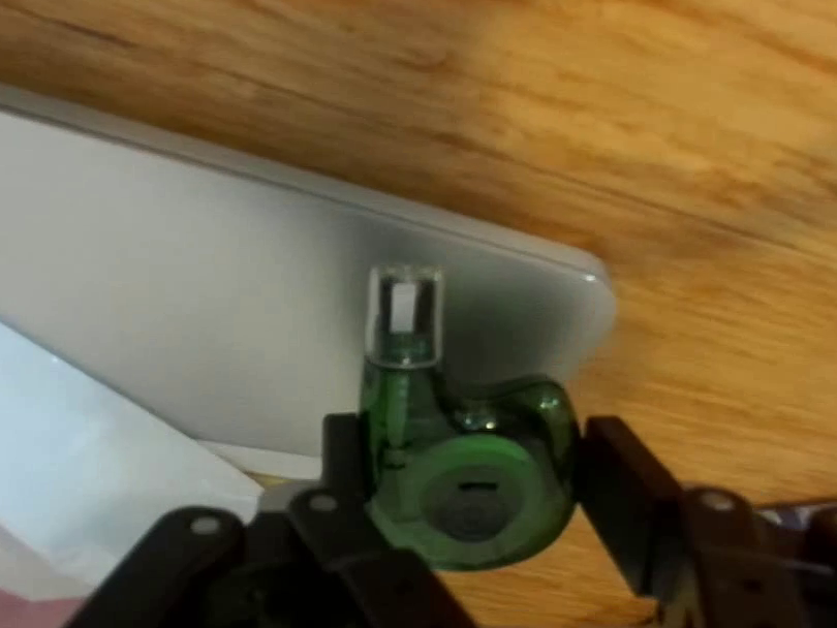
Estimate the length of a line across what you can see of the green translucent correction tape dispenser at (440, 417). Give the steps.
Real span ≈ 4.5 cm
Opposite edges: (361, 412), (576, 428)
Span in pixels = √((576 - 361)² + (428 - 412)²) = 216 px
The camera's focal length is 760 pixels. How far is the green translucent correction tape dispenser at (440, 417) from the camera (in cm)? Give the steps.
Distance from the camera = focal length · real span / span in pixels = 760 · 4.5 / 216 = 15.8 cm
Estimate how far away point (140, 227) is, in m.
0.161
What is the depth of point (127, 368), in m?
0.192
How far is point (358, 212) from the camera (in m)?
0.155
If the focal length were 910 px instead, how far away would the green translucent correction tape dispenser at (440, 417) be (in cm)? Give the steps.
Distance from the camera = focal length · real span / span in pixels = 910 · 4.5 / 216 = 19.0 cm
